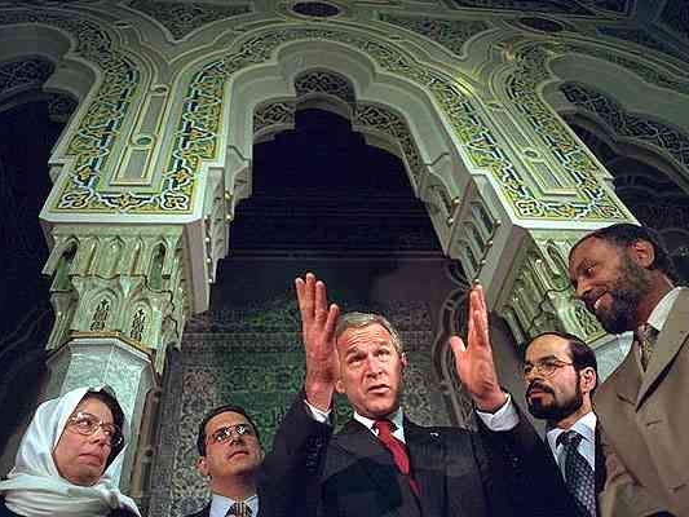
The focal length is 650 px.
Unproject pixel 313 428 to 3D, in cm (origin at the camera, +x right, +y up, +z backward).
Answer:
(-5, -27, -103)

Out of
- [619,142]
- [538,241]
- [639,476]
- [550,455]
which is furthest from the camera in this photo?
[619,142]

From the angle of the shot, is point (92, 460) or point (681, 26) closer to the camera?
point (92, 460)

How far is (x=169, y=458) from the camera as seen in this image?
10.7 ft

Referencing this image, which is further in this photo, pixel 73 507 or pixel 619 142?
pixel 619 142

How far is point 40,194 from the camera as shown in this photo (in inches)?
181

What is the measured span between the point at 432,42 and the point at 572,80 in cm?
86

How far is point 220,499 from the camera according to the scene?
1.47m

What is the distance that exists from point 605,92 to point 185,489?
3169 millimetres

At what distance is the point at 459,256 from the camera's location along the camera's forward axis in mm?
2931

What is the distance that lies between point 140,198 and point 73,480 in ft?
4.57

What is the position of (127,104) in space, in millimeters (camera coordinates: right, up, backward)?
(-1033, 735, -3071)

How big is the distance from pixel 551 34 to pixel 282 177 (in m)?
2.10

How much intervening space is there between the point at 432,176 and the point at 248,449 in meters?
1.81

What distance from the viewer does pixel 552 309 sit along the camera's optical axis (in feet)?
7.65

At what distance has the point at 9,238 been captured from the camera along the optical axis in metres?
4.43

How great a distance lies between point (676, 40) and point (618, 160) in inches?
34.5

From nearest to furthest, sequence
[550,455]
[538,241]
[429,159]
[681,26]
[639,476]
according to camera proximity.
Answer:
[639,476]
[550,455]
[538,241]
[429,159]
[681,26]

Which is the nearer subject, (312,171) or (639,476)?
(639,476)

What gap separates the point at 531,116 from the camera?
3.28m

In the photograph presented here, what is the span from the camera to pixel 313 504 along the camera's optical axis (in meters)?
1.04

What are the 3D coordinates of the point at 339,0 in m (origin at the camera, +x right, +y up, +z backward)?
(-0.03, 1.68, -4.21)

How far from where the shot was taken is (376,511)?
40.7 inches
